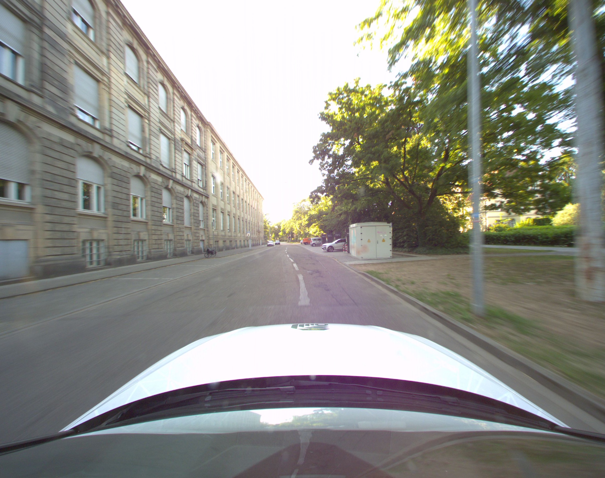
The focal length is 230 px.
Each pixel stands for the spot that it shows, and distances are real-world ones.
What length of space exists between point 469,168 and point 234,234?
38.6 metres

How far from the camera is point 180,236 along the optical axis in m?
20.6

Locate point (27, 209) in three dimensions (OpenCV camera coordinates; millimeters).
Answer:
(-11058, -1084, 8970)

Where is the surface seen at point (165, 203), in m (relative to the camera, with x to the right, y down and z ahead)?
(-11.73, -2.82, 18.84)

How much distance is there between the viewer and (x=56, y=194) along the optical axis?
9.80 metres

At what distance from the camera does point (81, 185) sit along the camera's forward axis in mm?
11414

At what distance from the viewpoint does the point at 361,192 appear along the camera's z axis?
2131 centimetres

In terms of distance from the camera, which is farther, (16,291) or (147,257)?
(147,257)

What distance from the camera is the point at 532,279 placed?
604 centimetres

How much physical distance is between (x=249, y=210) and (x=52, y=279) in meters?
45.2

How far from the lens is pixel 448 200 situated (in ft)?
73.5

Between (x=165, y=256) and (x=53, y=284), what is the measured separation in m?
9.87

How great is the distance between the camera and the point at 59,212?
32.5ft

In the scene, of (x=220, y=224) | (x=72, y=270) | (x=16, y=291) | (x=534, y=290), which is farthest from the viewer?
(x=220, y=224)

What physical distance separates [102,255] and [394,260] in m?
16.3

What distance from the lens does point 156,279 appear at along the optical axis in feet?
31.8

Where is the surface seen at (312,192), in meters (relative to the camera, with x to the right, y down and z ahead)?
(0.52, -3.99, 20.22)

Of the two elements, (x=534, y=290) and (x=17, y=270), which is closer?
(x=534, y=290)

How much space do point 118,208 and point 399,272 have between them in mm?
15652

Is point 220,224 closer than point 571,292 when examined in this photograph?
No

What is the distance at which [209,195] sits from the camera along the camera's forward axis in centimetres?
2769

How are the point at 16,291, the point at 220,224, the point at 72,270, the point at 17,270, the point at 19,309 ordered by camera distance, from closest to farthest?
the point at 19,309
the point at 16,291
the point at 17,270
the point at 72,270
the point at 220,224

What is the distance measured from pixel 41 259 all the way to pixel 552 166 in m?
24.5
